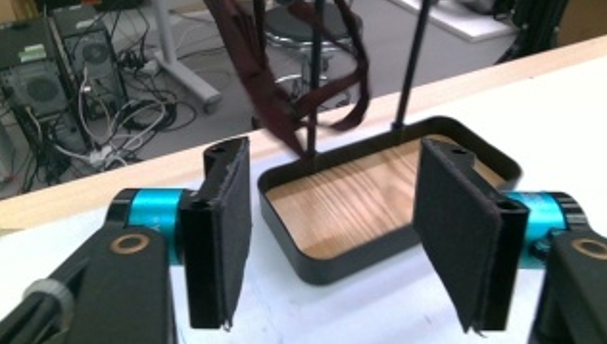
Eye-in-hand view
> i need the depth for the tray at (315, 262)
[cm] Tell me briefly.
The distance between the lens and the tray at (315, 262) is 27.0 cm.
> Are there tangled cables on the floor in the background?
Yes, there are tangled cables on the floor.
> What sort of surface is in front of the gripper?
A white tabletop with a wooden edge
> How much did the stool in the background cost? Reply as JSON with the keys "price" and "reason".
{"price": null, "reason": "The photo doesn't show what the stool cost."}
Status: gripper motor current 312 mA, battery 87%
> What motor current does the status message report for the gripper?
The gripper motor current is reported as 312 mA.
